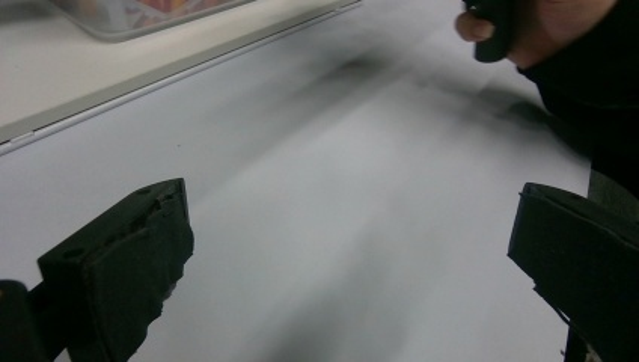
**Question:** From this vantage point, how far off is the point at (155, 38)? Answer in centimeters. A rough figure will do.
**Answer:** 22

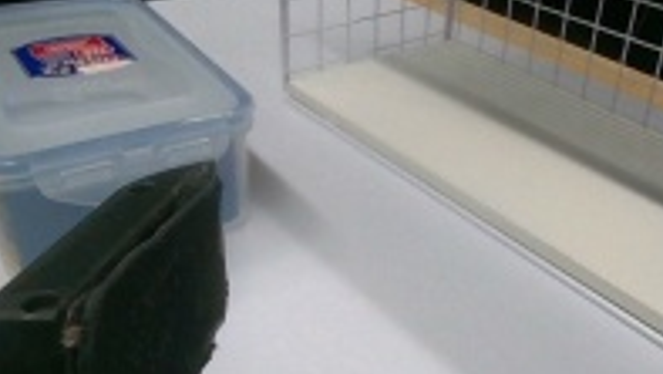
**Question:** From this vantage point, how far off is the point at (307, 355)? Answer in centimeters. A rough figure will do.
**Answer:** 31

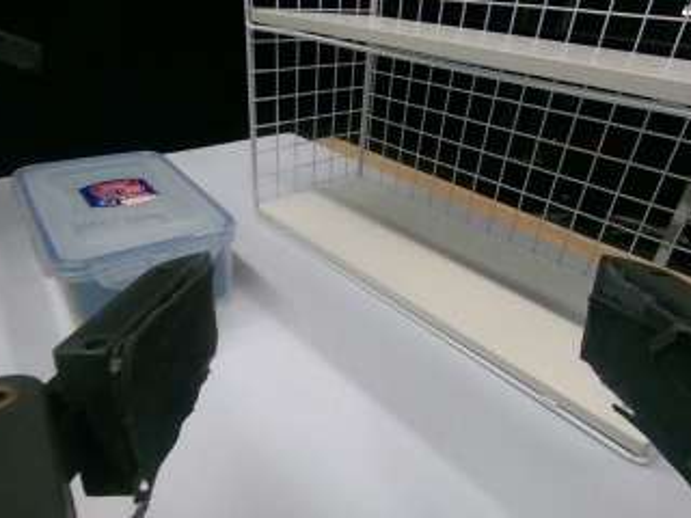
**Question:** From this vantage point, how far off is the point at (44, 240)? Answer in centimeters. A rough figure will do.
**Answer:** 30

